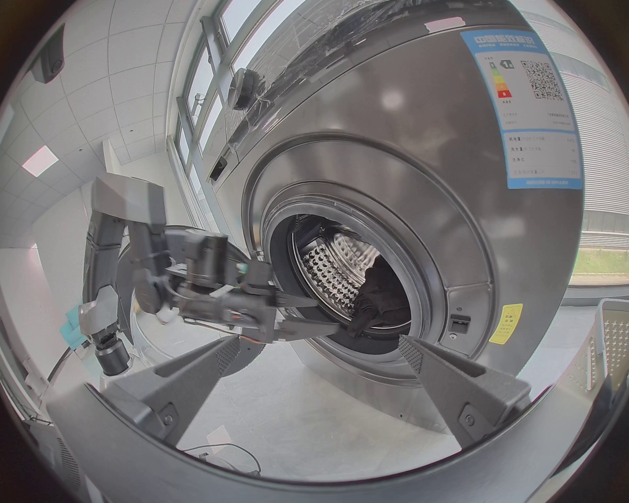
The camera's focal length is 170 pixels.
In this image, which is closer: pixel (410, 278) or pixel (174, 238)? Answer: pixel (410, 278)
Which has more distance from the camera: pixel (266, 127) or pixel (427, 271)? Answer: pixel (266, 127)
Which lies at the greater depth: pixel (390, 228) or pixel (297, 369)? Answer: pixel (297, 369)
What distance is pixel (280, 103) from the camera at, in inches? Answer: 5.7 inches
